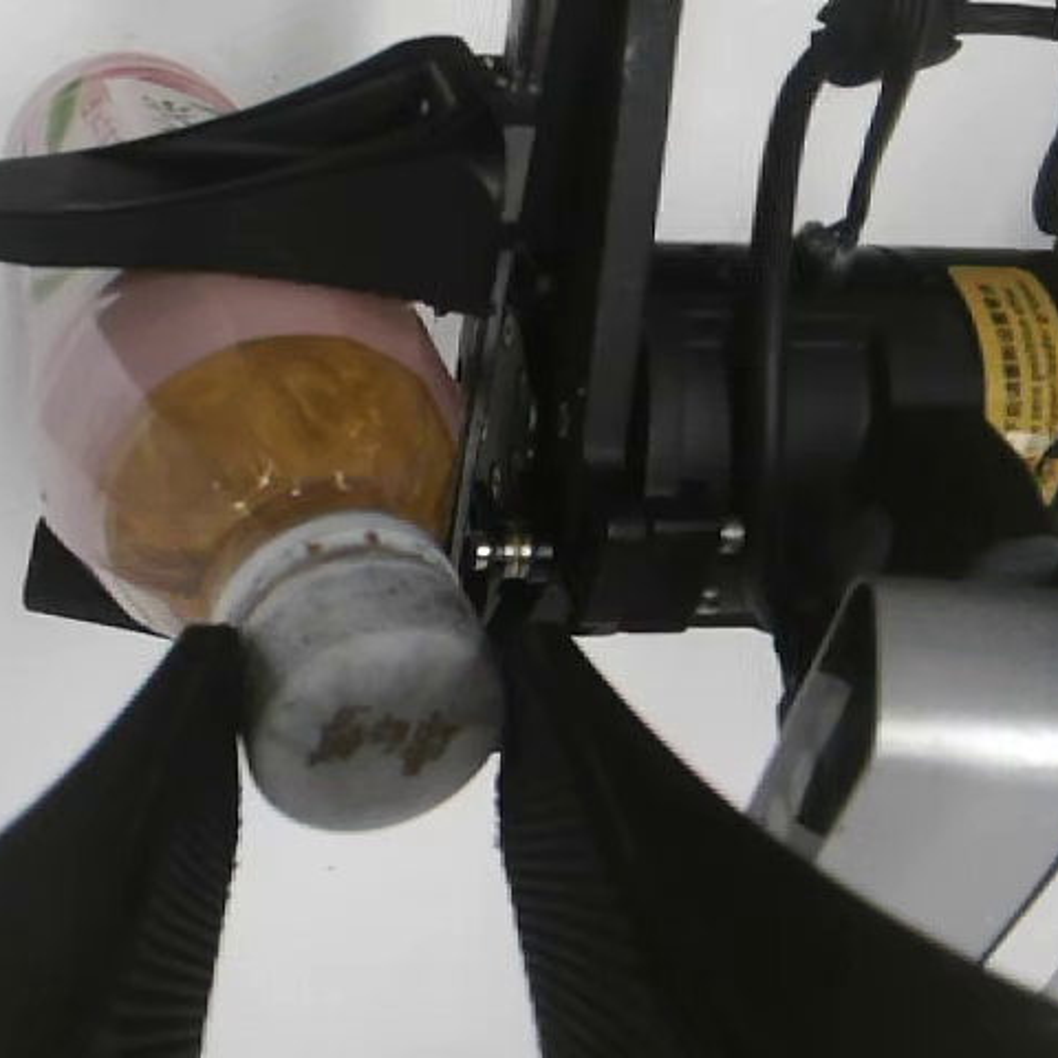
- How far into the scene is the small round white ribbed cap, counting from the camera?
- 10.7 cm
- What's the small round white ribbed cap's width?
- 2.6 cm
